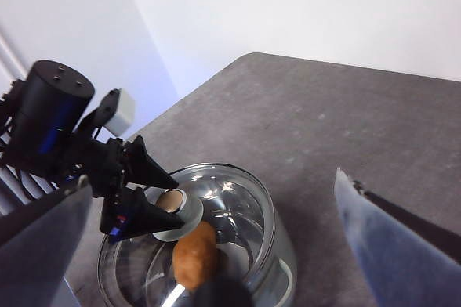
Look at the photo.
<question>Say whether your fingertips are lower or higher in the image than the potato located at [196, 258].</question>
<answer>Higher</answer>
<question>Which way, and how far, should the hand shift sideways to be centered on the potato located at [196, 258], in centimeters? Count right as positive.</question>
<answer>-2.5</answer>
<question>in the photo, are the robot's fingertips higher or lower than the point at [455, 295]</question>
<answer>Higher</answer>
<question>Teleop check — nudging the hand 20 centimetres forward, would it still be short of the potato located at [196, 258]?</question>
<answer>Yep</answer>
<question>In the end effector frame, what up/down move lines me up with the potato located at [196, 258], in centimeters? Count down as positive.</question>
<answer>26.3</answer>
